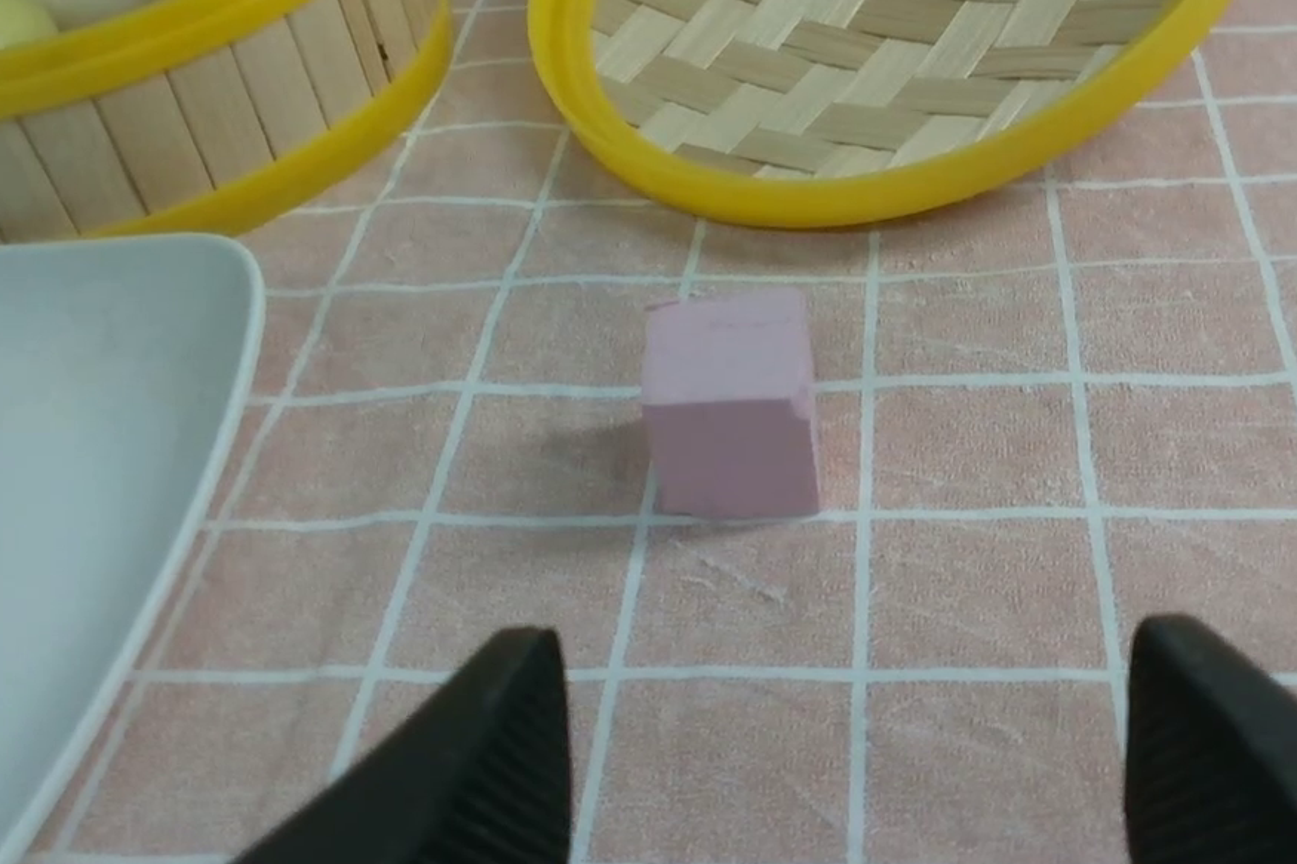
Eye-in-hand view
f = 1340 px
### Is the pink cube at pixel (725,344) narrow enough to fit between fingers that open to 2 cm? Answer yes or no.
no

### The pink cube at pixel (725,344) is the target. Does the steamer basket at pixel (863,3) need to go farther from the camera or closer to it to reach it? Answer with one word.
closer

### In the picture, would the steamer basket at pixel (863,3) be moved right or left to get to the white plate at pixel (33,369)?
left

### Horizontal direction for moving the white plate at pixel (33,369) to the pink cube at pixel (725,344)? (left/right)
right

